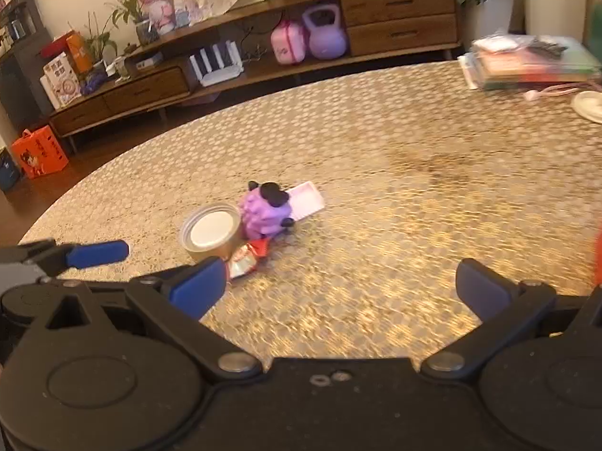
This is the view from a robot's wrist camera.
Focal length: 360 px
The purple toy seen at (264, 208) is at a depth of three hundred forty-four millimetres.
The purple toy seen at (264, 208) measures fifty-one millimetres across.
